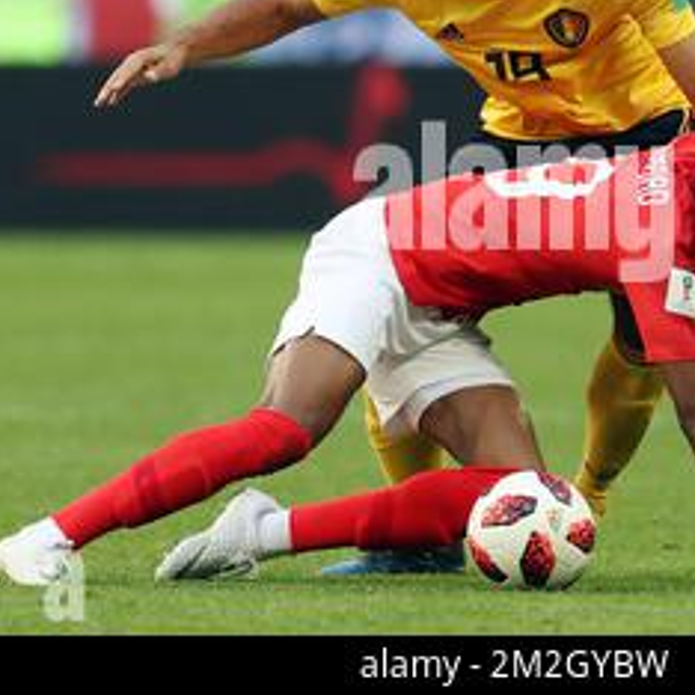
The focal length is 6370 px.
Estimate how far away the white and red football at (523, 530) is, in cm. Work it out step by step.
Edge pixels: (466, 529), (598, 529)
True size ≈ 32.0 cm
Size in pixels = 598 − 466 = 132 px
Distance = focal length × true size / size in pixels = 6370 × 32.0 / 132 = 1544.2 cm
